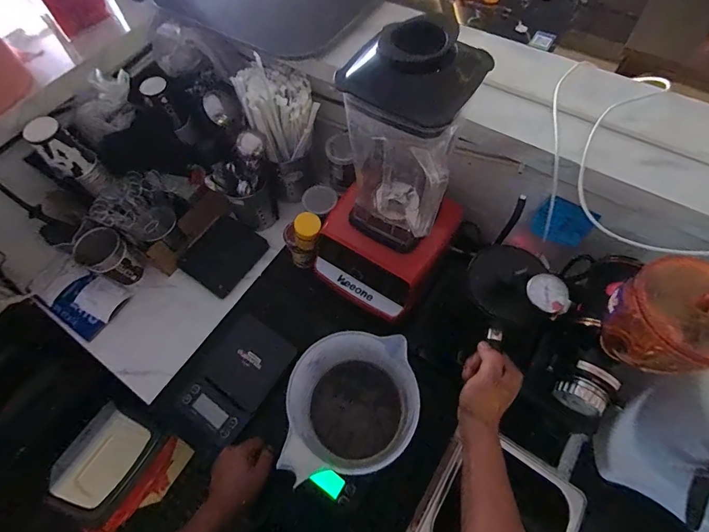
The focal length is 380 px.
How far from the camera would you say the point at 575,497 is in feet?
1.610

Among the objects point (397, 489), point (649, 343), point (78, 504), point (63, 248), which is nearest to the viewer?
point (649, 343)

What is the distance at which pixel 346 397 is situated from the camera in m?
0.539

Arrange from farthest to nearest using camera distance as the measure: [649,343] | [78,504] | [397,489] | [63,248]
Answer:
[78,504] > [63,248] > [397,489] > [649,343]

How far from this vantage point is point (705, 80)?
1568 mm

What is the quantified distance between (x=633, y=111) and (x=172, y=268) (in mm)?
810

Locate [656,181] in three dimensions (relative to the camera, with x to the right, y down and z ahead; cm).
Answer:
(39.2, -11.1, 49.4)

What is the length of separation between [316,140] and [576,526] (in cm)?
70.8

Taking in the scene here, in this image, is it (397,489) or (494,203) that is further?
(494,203)

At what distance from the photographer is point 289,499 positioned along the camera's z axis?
56.4 centimetres

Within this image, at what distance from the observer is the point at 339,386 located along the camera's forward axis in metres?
0.544

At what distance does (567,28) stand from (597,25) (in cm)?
12.6

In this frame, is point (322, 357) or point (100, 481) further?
point (100, 481)

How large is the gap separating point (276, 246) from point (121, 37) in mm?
470

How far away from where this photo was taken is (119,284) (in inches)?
28.49

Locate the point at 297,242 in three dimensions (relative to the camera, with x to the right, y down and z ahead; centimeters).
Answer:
(-10.3, -4.3, 66.8)

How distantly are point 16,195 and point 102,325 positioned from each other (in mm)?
267

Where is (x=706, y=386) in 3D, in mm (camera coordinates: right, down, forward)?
(444, 151, 496)

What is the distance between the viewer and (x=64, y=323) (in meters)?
0.712

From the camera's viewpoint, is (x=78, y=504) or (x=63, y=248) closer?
(x=63, y=248)

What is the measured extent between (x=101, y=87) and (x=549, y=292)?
704mm

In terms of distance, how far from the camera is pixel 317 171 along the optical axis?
765 millimetres

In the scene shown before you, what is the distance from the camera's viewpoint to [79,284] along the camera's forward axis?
0.740 metres
